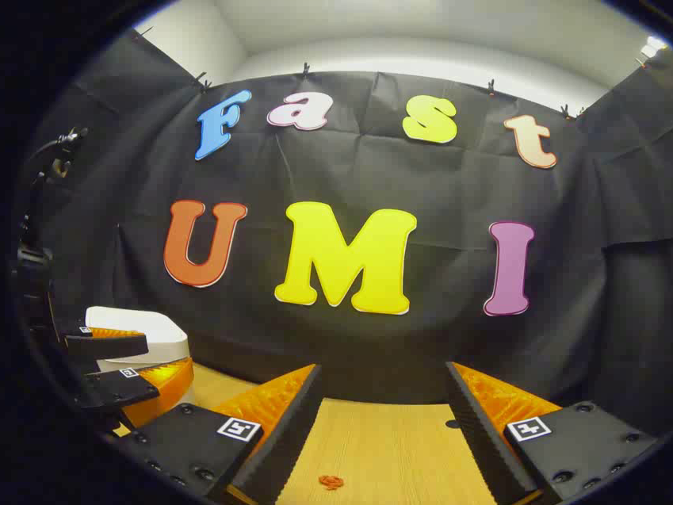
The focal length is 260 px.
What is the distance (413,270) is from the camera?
0.65 m

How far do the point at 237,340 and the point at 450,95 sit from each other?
49.28 inches

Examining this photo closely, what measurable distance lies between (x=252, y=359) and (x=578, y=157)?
4.778 ft

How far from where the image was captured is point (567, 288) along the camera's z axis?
0.56m

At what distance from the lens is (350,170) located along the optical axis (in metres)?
0.74

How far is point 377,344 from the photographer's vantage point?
64.6 centimetres

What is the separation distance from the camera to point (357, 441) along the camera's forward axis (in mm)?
444

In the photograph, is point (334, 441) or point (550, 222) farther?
point (550, 222)

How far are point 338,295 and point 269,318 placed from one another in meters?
0.22

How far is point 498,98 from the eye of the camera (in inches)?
28.22

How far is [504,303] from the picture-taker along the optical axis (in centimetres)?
59.6

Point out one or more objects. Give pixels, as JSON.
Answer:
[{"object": "white bin", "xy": [139, 327]}, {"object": "small reddish scrap", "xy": [330, 482]}]

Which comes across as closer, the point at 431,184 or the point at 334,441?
the point at 334,441

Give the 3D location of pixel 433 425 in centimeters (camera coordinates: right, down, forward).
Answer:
(23.2, 54.0, 50.5)

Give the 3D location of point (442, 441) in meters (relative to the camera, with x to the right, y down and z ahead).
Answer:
(0.225, 0.533, 0.416)

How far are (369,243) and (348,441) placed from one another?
0.59 m

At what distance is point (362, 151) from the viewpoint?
0.75 meters

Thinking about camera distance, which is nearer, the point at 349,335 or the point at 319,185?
the point at 349,335
